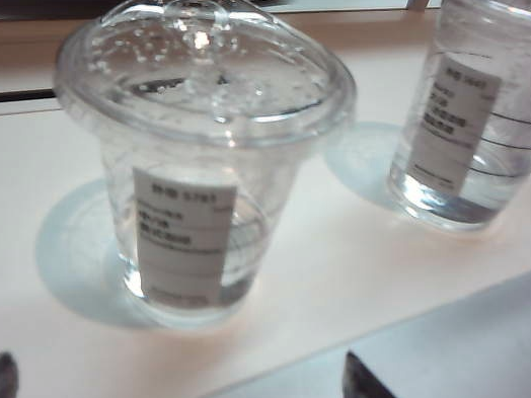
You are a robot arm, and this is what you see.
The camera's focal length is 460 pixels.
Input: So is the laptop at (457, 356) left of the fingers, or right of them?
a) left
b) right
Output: b
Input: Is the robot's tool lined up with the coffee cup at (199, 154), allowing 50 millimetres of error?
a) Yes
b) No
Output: a
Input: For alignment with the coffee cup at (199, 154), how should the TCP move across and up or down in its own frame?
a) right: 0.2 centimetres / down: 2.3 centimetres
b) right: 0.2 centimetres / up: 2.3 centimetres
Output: b
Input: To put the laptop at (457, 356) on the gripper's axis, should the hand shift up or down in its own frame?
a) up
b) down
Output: b
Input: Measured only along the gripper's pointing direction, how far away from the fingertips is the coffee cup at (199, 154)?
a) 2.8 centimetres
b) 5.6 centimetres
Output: b
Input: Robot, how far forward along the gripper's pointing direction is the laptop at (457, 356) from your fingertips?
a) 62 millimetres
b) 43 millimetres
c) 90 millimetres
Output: a
